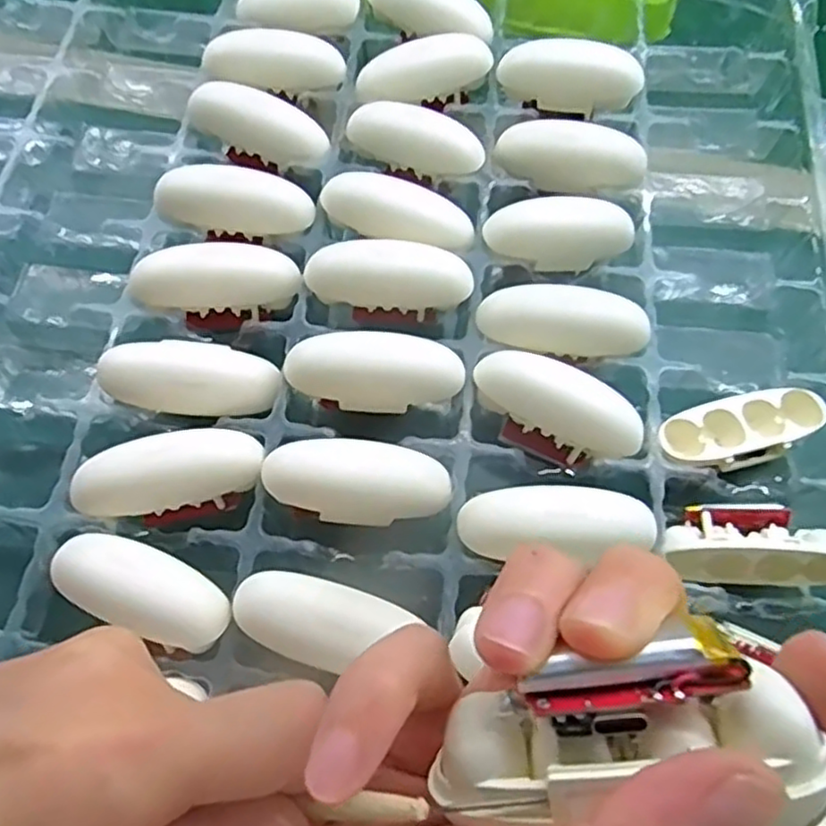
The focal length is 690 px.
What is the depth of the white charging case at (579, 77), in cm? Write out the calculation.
Endpoints: (496, 67), (643, 86)
True size ≈ 7.1 cm
Size in the image = √((643 − 496)² + (86 − 67)²) = 148 px
Distance = focal length × true size ÷ size in the image = 690 × 7.1 ÷ 148 = 33.1 cm
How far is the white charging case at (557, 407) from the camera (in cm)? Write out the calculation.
Endpoints: (490, 353), (633, 455)
True size ≈ 6.8 cm
Size in the image = √((633 − 490)² + (455 − 353)²) = 176 px
Distance = focal length × true size ÷ size in the image = 690 × 6.8 ÷ 176 = 26.7 cm
